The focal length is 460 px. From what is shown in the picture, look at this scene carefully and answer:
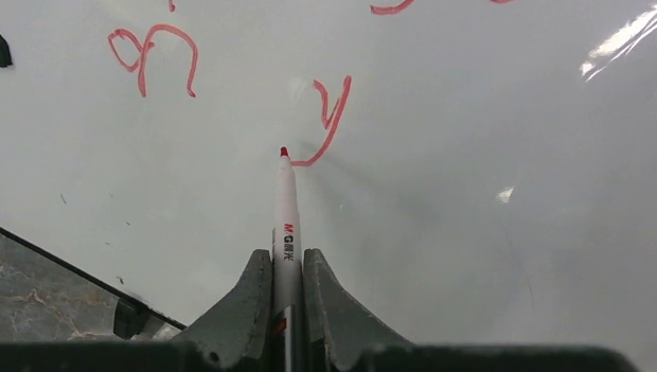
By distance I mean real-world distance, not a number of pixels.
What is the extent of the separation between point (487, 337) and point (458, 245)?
5.2 cm

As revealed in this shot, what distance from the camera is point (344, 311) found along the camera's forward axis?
3.68 inches

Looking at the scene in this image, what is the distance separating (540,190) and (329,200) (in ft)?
0.276

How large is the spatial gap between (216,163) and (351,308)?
14.0cm

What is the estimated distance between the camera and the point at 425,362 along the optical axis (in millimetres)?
34

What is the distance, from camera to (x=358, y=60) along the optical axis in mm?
173

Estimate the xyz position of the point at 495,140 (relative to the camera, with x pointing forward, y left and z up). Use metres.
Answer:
(0.170, -0.060, 0.016)

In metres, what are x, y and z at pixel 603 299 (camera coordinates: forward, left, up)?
(0.184, -0.107, -0.045)

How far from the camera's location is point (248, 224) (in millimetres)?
228

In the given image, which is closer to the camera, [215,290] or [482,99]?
[482,99]

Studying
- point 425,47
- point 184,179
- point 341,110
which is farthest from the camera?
point 184,179

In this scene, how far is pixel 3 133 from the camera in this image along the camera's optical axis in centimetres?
25.9

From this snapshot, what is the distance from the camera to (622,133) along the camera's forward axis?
0.511 ft

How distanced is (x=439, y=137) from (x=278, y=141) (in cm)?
6.8

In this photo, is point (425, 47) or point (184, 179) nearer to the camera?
point (425, 47)

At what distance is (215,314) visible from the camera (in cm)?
9.1

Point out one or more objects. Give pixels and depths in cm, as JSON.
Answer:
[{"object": "blank glossy white whiteboard", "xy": [505, 269], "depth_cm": 19.3}, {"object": "white red-tipped marker", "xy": [283, 210], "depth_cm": 16.0}]

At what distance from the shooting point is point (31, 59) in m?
0.226
